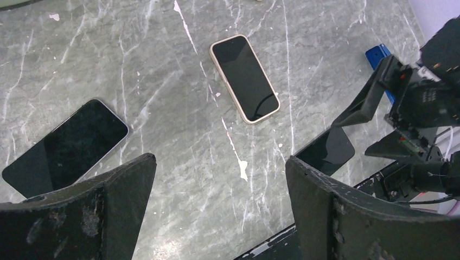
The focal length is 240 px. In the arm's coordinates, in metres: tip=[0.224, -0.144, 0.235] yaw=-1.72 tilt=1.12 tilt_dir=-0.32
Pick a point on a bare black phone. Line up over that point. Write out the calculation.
Bare black phone: at (72, 148)
Where the gripper would land: (176, 170)
Error right in the image: about -0.140 m
Error up in the image: about 0.025 m
Image right, in the arm's axes = (cos(yaw), sin(yaw)) = (cos(-1.72), sin(-1.72)) = (-0.149, -0.989)
Image up, in the arm's axes = (-sin(yaw), cos(yaw)) = (0.989, -0.149)
Move = error right * image right + error up * image up = -0.140 * (-0.149, -0.989) + 0.025 * (0.989, -0.149) = (0.046, 0.135) m
Goal = tip + move = (0.224, -0.144) + (0.046, 0.135) = (0.270, -0.009) m
Distance to move = sqrt(0.046^2 + 0.135^2) = 0.143 m
Lined up before the move (within 0.02 m)? 0.143 >= 0.02, so no
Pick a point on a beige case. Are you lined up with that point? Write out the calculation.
Beige case: at (213, 56)
Where the gripper would land: (176, 170)
Error right in the image: about 0.047 m
Error up in the image: about 0.190 m
Image right, in the arm's axes = (cos(yaw), sin(yaw)) = (cos(-1.72), sin(-1.72)) = (-0.149, -0.989)
Image up, in the arm's axes = (-sin(yaw), cos(yaw)) = (0.989, -0.149)
Move = error right * image right + error up * image up = 0.047 * (-0.149, -0.989) + 0.190 * (0.989, -0.149) = (0.181, -0.075) m
Goal = tip + move = (0.224, -0.144) + (0.181, -0.075) = (0.405, -0.219) m
Distance to move = sqrt(0.181^2 + (-0.075)^2) = 0.196 m
Lined up (within 0.02 m)? 0.196 >= 0.02, so no
